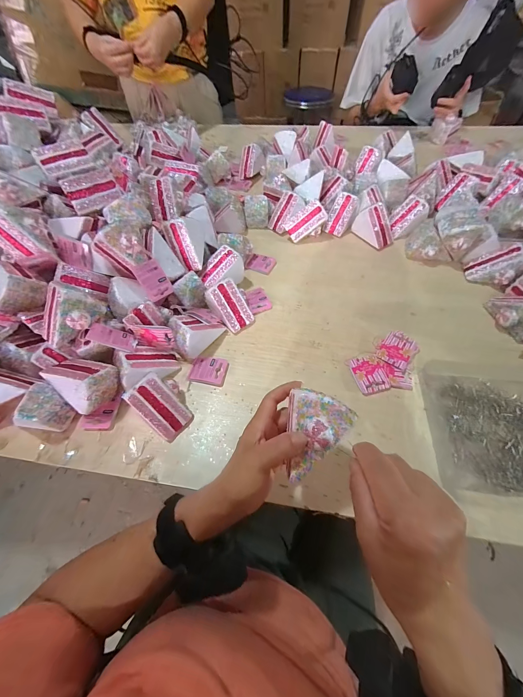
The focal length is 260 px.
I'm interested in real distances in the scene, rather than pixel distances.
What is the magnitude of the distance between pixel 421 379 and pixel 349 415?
239 millimetres

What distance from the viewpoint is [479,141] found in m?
0.88

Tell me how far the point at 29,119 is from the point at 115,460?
2.271 ft

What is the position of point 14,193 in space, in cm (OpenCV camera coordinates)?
(-39.1, -24.5, 41.6)

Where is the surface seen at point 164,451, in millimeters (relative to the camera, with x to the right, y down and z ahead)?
(-132, 140, 357)

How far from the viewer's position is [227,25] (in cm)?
142.9

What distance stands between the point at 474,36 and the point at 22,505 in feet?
6.94

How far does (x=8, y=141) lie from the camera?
50.5 cm

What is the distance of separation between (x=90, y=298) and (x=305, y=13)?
208.6 centimetres

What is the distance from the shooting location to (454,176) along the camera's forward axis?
0.67 metres

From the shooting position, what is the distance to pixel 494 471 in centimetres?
34.6

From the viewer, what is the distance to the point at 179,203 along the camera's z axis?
52.2 cm

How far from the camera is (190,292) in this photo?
45.7 centimetres

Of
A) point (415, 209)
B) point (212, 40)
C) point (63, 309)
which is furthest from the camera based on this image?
point (212, 40)

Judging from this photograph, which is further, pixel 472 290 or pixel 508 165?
pixel 508 165

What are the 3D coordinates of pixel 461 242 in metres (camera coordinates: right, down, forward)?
(0.386, -0.205, 0.507)

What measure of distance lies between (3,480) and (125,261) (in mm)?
1039

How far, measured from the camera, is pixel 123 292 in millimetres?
391

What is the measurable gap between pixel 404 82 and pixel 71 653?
1.34m

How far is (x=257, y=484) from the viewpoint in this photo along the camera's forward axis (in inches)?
9.21

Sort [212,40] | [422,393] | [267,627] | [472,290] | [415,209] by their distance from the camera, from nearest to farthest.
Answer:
[267,627]
[422,393]
[472,290]
[415,209]
[212,40]

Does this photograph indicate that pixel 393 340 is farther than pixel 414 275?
No

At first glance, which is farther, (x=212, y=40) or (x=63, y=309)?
(x=212, y=40)
